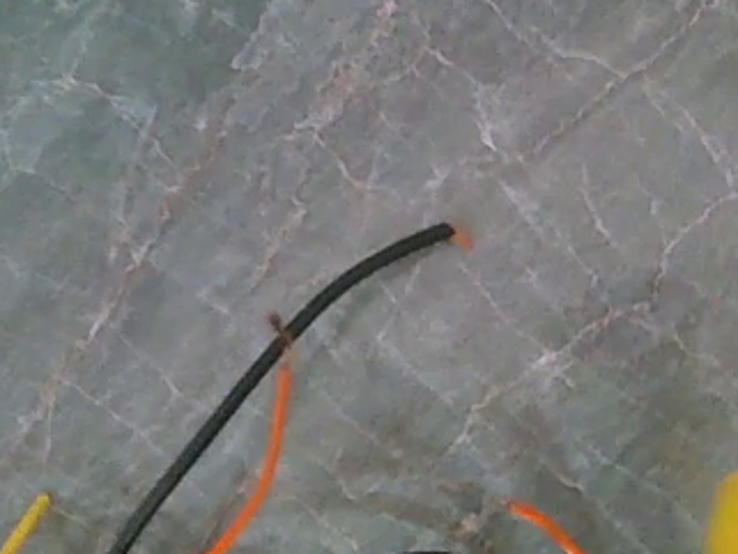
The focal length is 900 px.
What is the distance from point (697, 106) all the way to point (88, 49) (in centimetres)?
13.3

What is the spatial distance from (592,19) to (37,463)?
152mm

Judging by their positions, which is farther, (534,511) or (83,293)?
(83,293)

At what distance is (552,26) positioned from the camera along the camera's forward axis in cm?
17.6

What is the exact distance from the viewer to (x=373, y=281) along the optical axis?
0.18 metres

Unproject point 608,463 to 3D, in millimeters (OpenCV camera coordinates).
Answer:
(43, 33, 171)

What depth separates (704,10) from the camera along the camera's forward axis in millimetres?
170

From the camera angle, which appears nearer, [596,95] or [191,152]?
[596,95]

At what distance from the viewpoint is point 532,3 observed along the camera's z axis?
17.8 cm

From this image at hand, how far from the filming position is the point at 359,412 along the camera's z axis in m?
0.18

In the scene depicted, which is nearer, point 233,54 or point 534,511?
point 534,511

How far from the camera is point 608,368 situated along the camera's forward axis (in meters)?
0.17

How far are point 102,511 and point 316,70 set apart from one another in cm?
10.6

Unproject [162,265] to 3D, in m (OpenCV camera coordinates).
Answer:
(-0.045, -0.003, 0.196)

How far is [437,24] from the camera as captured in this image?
0.18 metres

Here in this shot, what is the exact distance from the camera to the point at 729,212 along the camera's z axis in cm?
16.7

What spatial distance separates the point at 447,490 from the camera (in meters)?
0.18

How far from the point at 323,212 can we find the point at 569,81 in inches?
2.19

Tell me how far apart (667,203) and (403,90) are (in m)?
0.06

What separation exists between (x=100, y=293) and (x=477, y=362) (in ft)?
0.28

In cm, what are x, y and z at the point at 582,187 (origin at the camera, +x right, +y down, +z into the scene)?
(4.1, -1.7, 17.4)
